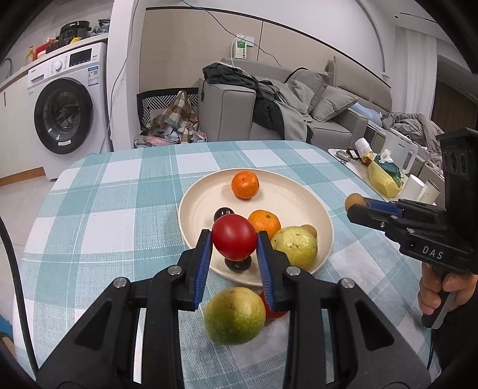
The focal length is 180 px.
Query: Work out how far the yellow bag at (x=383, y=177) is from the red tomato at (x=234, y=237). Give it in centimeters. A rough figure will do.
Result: 66 cm
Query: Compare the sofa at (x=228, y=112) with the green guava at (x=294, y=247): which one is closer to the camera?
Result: The green guava
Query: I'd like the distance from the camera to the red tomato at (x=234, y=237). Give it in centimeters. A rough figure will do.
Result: 11 cm
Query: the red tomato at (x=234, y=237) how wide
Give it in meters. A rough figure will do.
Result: 0.03 m
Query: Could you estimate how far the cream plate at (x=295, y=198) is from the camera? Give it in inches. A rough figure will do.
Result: 11 in
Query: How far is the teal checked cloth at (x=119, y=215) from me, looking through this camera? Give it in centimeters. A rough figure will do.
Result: 22 cm
